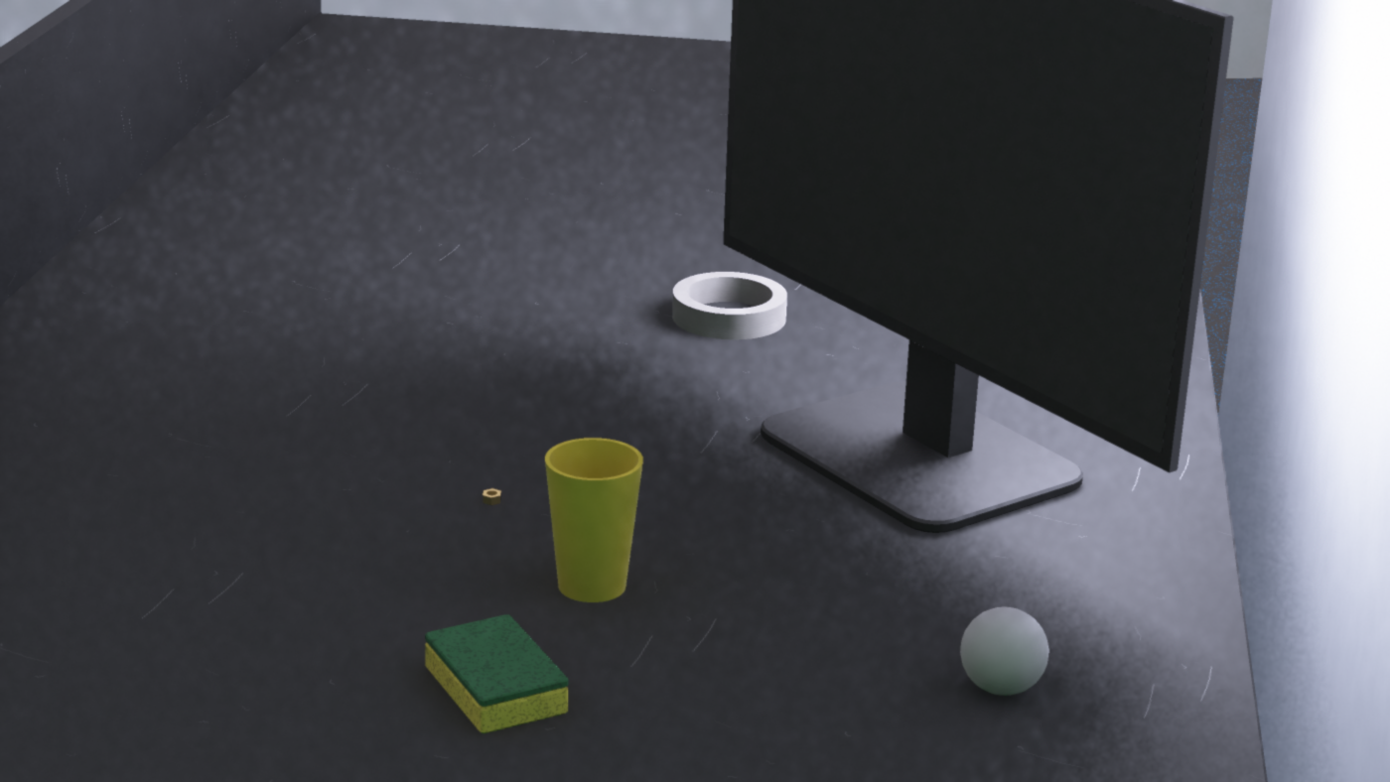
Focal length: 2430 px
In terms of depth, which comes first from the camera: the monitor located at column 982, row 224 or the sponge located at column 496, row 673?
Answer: sponge
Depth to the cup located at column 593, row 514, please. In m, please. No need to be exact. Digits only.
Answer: 1.6
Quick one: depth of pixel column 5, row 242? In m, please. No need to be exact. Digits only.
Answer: 2.1
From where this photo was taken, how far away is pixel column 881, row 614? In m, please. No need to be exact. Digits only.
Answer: 1.7
